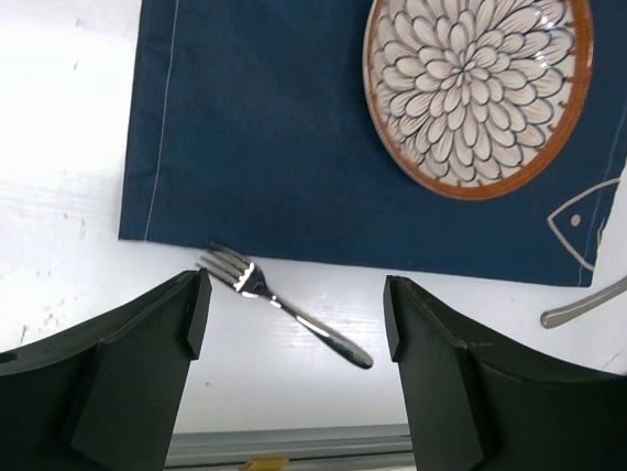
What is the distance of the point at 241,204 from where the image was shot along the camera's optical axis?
0.323m

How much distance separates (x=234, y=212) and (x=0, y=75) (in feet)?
0.551

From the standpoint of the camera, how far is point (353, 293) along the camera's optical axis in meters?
0.375

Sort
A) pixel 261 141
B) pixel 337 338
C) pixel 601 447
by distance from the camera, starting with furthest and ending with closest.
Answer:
pixel 337 338 → pixel 261 141 → pixel 601 447

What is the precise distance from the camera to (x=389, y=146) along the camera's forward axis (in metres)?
0.312

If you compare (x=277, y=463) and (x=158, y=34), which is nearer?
(x=158, y=34)

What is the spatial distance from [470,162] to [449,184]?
38 mm

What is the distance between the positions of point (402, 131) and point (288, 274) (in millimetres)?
144

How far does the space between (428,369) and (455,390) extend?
20 millimetres

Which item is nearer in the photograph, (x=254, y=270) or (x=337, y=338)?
(x=254, y=270)

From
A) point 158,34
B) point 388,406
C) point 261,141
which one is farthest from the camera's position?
point 388,406

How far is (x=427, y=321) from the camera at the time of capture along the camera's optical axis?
3.96 inches

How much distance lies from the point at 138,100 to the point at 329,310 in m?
0.220

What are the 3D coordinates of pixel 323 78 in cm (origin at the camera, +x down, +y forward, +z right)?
(-11.7, 32.2, 0.8)

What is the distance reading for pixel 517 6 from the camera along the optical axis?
34.9 centimetres

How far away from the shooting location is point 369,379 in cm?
40.2

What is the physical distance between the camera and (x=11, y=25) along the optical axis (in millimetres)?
258

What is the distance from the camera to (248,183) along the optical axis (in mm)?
321

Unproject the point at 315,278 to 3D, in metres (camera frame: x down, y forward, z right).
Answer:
(0.036, 0.360, 0.001)

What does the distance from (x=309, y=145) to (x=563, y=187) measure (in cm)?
26.5

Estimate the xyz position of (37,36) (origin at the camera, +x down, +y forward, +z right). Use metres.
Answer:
(-0.123, 0.263, -0.170)

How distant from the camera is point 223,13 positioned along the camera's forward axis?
0.291 meters

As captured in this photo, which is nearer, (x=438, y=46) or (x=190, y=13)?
(x=190, y=13)
